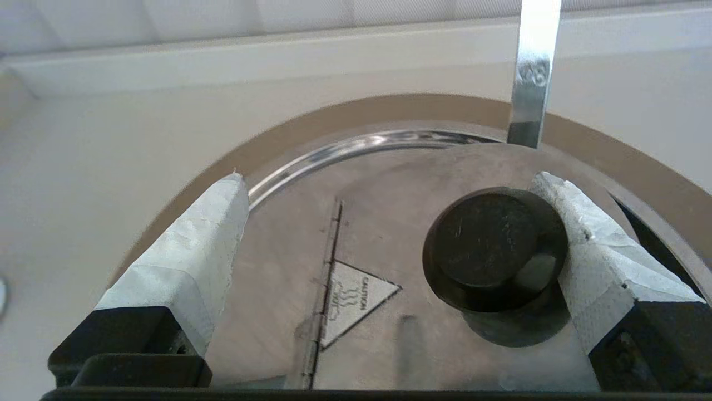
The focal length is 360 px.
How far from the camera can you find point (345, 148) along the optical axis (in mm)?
221

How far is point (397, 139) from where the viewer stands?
223 mm

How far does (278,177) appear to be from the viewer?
209 millimetres
